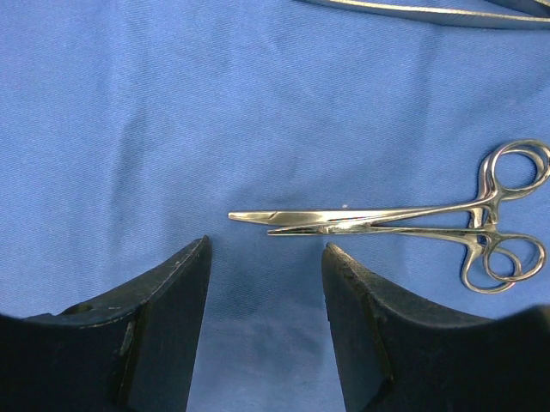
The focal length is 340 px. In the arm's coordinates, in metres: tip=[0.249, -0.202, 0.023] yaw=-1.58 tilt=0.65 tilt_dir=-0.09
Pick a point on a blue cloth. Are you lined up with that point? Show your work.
Blue cloth: pixel (155, 118)
Spot straight below the gripper: (264, 248)
Gap right in the image ≈ -0.044 m
Gap up in the image ≈ 0.057 m
Image right, in the arm's axes = (cos(yaw), sin(yaw)) = (cos(-1.58), sin(-1.58)) = (-0.009, -1.000)
Image up, in the arm's axes = (-sin(yaw), cos(yaw)) = (1.000, -0.009)
Move = gap right × image right + gap up × image up = -0.044 × (-0.009, -1.000) + 0.057 × (1.000, -0.009) = (0.057, 0.043) m
New position = tip + move = (0.249, -0.202) + (0.057, 0.043) = (0.306, -0.159) m
Length of the move = √(0.057² + 0.043²) = 0.071 m
Lined up (within 0.02 m)? 0.071 ≥ 0.02, so no
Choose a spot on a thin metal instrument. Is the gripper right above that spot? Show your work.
Thin metal instrument: pixel (482, 239)
Spot straight below the gripper: (264, 248)
Gap right in the image ≈ 0.102 m
Gap up in the image ≈ 0.002 m
Image right, in the arm's axes = (cos(yaw), sin(yaw)) = (cos(-1.58), sin(-1.58)) = (-0.009, -1.000)
Image up, in the arm's axes = (-sin(yaw), cos(yaw)) = (1.000, -0.009)
Move = gap right × image right + gap up × image up = 0.102 × (-0.009, -1.000) + 0.002 × (1.000, -0.009) = (0.001, -0.102) m
New position = tip + move = (0.249, -0.202) + (0.001, -0.102) = (0.250, -0.304) m
Length of the move = √(0.001² + (-0.102)²) = 0.102 m
Lined up (within 0.02 m)? 0.102 ≥ 0.02, so no
